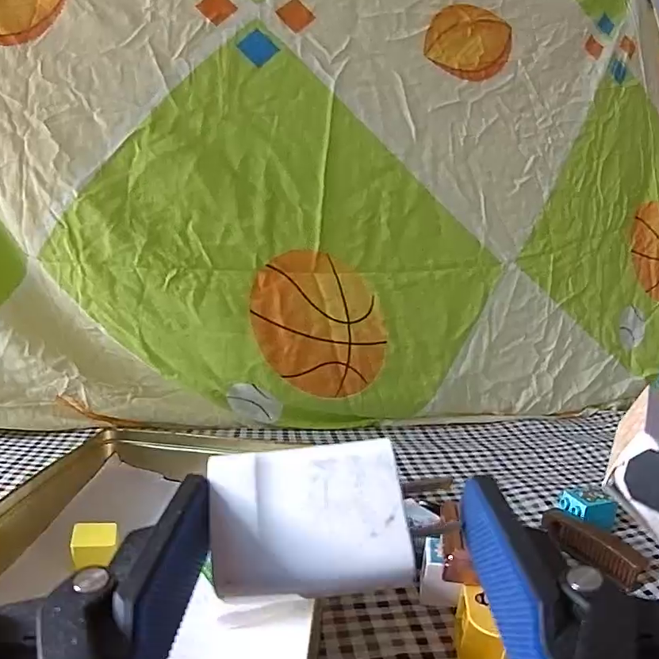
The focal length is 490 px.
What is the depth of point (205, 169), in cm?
45.5
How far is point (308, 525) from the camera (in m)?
0.106
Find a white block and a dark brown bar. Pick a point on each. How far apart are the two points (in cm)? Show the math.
White block: pixel (308, 528), depth ≈ 10.6 cm
Dark brown bar: pixel (594, 548), depth ≈ 28.4 cm
Difference in the image plane ≈ 20.6 cm
Depth difference = 28.4 - 10.6 = 17.8 cm
Total distance = sqrt(difference in the image plane^2 + depth difference^2) = sqrt(20.6^2 + 17.8^2) = 27.2 cm
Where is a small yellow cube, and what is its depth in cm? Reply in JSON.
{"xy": [92, 544], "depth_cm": 24.3}
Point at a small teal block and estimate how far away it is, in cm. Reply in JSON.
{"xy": [588, 506], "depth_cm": 32.0}
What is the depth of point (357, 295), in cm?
52.3
